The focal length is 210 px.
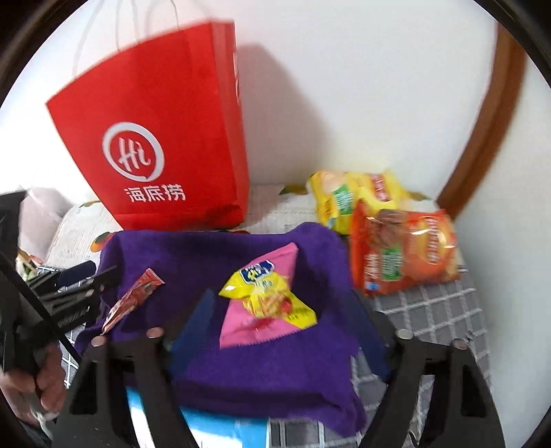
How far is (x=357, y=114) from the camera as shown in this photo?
11.18 inches

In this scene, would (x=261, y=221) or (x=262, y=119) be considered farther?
(x=261, y=221)

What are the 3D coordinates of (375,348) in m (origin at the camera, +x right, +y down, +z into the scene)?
(0.039, 0.046, 0.071)

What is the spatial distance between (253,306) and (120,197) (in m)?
0.249

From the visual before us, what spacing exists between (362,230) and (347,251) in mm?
34

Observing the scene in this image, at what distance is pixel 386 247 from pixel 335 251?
0.066 m

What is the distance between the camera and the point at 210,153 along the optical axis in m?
0.206

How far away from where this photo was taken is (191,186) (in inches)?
9.37

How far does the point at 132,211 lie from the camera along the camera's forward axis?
0.272m

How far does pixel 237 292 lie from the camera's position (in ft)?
0.725

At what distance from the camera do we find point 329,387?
0.173 meters

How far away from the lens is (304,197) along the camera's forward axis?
1.221 ft

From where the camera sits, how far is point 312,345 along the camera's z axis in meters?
0.217

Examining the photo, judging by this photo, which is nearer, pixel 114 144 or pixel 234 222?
pixel 114 144

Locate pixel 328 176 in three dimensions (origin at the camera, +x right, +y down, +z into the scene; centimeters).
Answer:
(7.7, -9.0, 31.6)

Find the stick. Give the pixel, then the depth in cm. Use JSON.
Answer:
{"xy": [133, 298], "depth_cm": 22.7}

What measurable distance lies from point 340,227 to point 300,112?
0.184 meters
